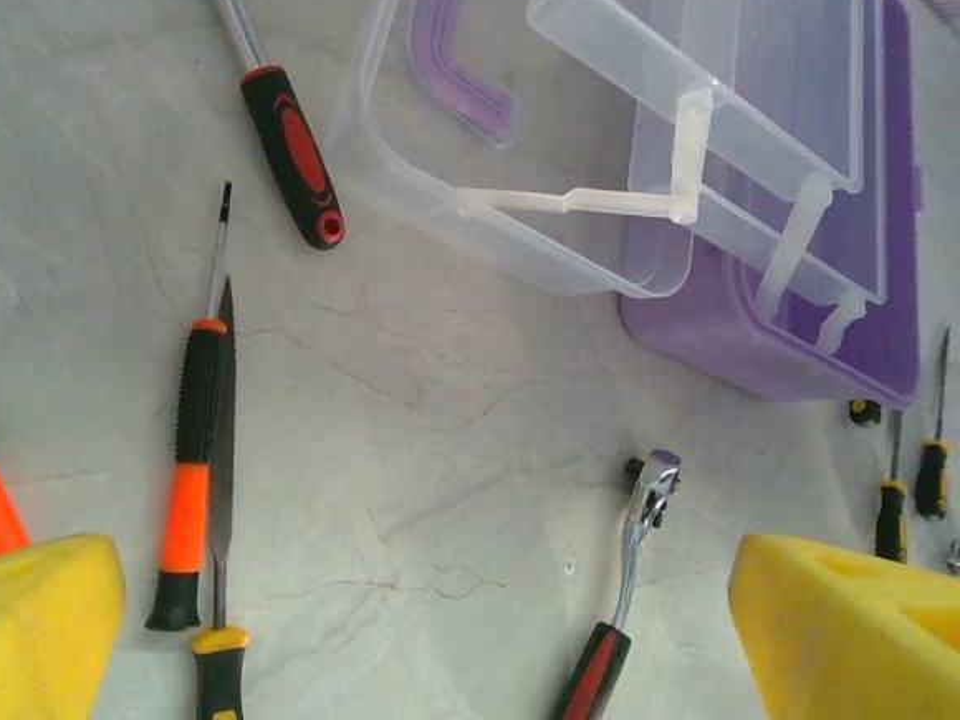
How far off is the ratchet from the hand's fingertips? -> ~17 cm
